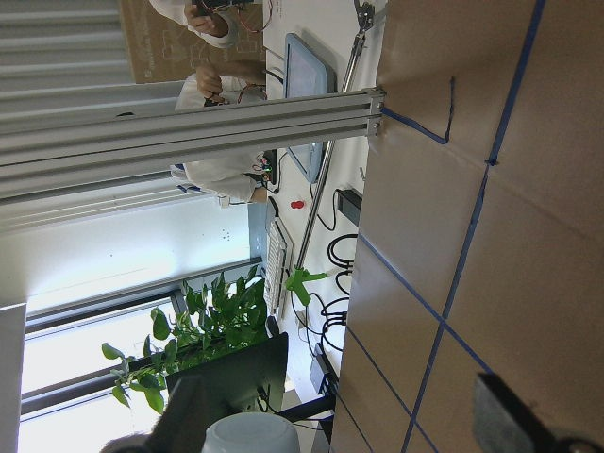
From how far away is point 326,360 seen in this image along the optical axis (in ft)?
4.161

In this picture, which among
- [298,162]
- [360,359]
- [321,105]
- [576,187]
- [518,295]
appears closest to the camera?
[576,187]

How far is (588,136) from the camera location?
15.07 inches

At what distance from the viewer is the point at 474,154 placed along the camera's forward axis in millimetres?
508

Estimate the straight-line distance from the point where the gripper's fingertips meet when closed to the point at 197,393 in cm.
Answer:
5.1

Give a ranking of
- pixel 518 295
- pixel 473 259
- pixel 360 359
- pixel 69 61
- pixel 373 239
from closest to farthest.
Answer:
pixel 518 295
pixel 473 259
pixel 373 239
pixel 360 359
pixel 69 61

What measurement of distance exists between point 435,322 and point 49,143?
551 mm

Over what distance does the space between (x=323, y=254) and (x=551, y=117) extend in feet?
2.515

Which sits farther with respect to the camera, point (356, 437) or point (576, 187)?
point (356, 437)

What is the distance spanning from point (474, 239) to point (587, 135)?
0.185 meters

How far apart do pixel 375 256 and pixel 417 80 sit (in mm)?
311

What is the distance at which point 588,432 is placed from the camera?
445 mm

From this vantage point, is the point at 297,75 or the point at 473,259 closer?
the point at 473,259

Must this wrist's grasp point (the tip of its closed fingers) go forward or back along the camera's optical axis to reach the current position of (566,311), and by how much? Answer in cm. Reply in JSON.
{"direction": "forward", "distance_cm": 28.0}

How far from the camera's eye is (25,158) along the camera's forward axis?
47.3cm

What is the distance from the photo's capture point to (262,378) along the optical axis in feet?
3.891

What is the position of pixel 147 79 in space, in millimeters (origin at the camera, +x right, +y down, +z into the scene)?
(-979, -920, 2749)

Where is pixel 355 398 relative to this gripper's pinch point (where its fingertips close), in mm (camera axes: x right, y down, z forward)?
(102, 326, 817)

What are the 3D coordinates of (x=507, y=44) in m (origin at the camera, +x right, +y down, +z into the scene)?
(0.203, -0.182, 0.438)

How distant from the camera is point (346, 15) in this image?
815mm

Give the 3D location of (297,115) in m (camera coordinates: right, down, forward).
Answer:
(-0.008, -0.149, 0.590)

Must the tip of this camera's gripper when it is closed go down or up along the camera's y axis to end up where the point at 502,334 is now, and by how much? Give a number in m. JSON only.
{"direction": "down", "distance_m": 0.072}

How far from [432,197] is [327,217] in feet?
1.611

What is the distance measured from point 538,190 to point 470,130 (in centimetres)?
10.8

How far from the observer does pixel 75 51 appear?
2934 mm

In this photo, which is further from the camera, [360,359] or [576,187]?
[360,359]

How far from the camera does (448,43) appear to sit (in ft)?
1.670
